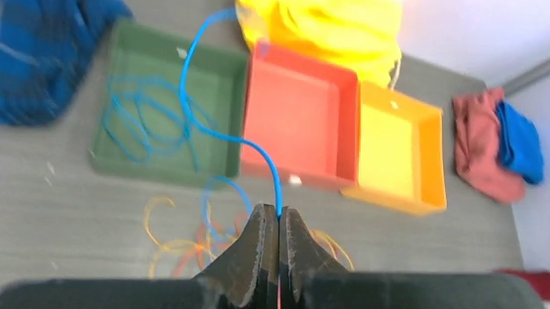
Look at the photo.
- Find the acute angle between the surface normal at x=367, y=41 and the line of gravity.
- roughly 31 deg
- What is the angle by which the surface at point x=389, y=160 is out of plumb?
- roughly 90 deg
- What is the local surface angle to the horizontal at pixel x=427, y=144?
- roughly 83 deg
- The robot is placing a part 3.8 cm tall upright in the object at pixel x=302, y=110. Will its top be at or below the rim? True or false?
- true
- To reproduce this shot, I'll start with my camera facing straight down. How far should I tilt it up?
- roughly 32 deg
